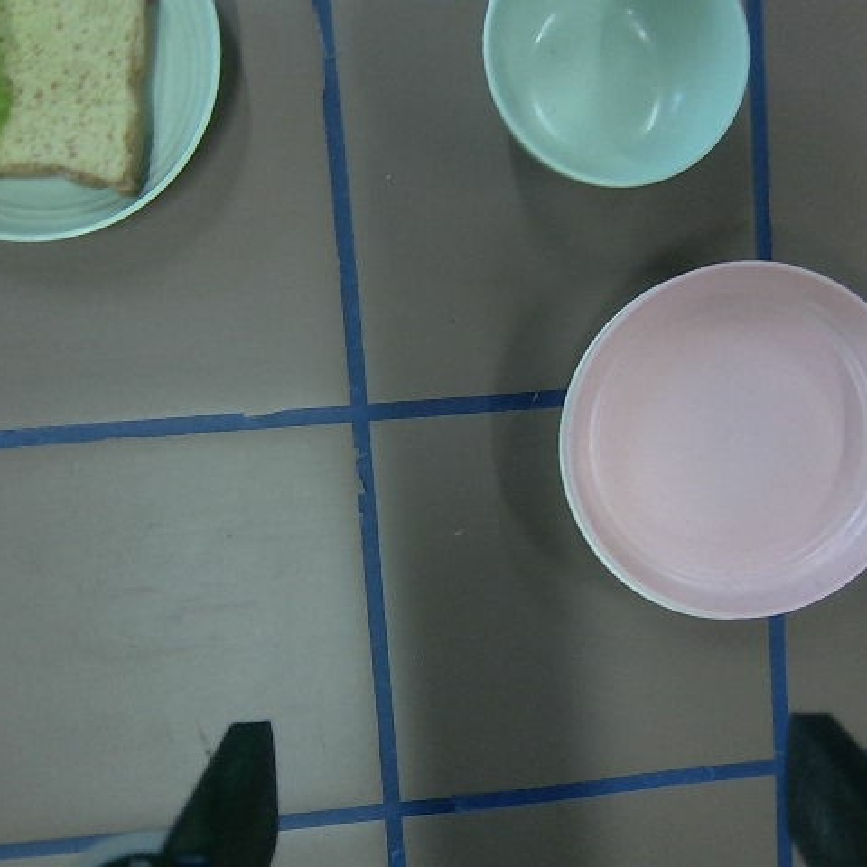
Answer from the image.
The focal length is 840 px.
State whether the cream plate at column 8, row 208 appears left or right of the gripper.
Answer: left
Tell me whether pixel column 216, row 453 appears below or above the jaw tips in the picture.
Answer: above
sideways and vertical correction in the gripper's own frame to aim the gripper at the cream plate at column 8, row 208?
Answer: 25.4 cm to the left; 14.5 cm up
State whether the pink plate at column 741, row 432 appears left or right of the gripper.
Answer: right
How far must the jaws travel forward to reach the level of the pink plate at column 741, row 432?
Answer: 33.9 cm
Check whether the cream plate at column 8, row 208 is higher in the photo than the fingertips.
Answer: yes
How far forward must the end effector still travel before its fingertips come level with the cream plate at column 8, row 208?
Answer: 29.9 cm
